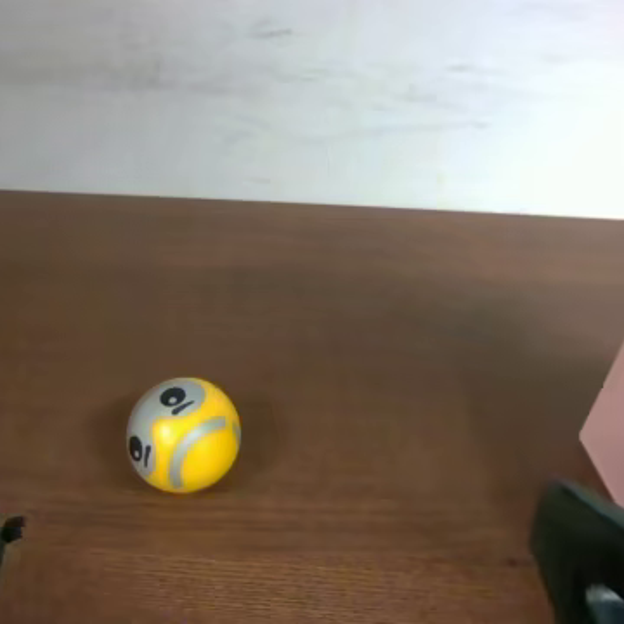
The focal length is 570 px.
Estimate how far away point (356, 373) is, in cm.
38.4
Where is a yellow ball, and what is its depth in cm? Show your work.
Pixel: (184, 423)
Edge pixels: (183, 378), (183, 493)
Size in the image = 493 - 378 = 115 px
Physical size ~ 5.7 cm
Depth = focal length * physical size / size in the image = 570 * 5.7 / 115 = 28.3 cm
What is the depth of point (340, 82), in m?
0.551
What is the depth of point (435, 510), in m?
0.293
